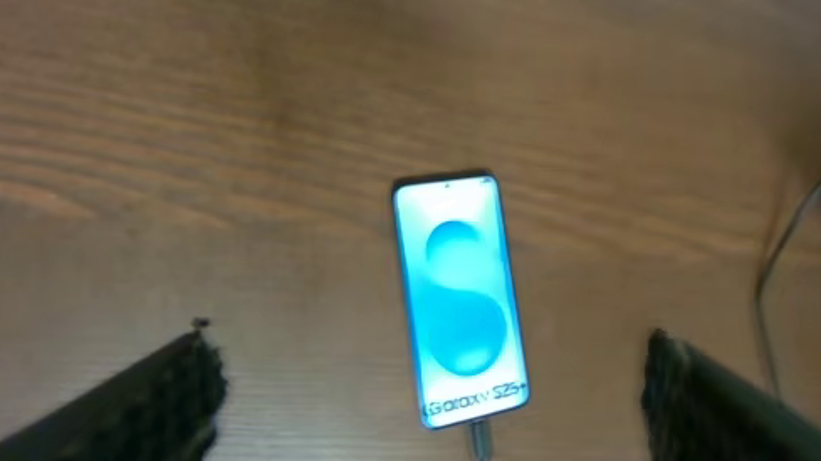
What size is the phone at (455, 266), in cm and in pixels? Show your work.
Physical size ≈ 16.1 cm
Endpoints: (442, 174), (477, 418)
Size in the image = sqrt((477 - 442)^2 + (418 - 174)^2) = 246 px
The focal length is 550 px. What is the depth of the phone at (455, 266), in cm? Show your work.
Distance = focal length * physical size / size in the image = 550 * 16.1 / 246 = 36.0 cm
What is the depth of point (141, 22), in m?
0.325
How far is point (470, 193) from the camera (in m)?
0.370
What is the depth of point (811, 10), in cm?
52.8
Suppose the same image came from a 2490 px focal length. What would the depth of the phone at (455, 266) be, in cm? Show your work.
Distance = focal length * physical size / size in the image = 2490 * 16.1 / 246 = 163.0 cm
